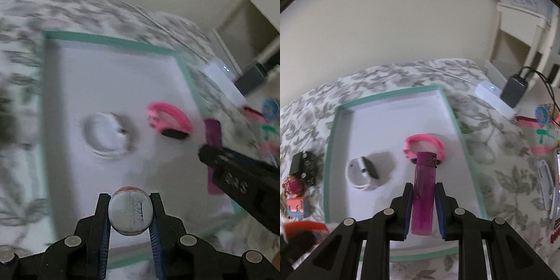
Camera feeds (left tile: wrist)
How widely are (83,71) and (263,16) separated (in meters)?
0.67

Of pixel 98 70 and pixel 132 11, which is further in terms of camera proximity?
pixel 132 11

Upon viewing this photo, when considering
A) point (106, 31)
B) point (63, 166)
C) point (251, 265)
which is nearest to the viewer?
point (251, 265)

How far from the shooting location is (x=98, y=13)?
0.37m

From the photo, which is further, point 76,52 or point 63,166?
point 76,52

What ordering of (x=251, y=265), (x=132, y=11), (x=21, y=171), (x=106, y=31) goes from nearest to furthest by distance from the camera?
(x=251, y=265), (x=21, y=171), (x=106, y=31), (x=132, y=11)

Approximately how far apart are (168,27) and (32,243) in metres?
0.49

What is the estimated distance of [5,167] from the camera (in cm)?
18.6

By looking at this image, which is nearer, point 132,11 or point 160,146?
point 160,146

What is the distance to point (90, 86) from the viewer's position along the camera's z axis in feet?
0.90

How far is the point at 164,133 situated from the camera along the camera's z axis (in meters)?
0.28

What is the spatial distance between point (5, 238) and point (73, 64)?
23.4cm

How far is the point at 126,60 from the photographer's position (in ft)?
1.08

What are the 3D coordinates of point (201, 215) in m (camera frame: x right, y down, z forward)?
(0.080, 0.096, 0.260)

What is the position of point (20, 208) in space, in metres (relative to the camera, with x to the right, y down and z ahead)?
(-0.112, 0.065, 0.176)

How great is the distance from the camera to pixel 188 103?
0.34 metres

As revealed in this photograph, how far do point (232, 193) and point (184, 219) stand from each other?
14.7 cm

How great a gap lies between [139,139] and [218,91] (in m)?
0.24

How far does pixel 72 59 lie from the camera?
11.14 inches

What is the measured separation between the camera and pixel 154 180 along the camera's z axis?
0.25 meters

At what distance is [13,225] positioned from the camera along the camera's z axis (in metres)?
0.17

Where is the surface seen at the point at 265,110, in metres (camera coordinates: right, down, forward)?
(0.320, -0.075, 0.483)

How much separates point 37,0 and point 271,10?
0.54 m
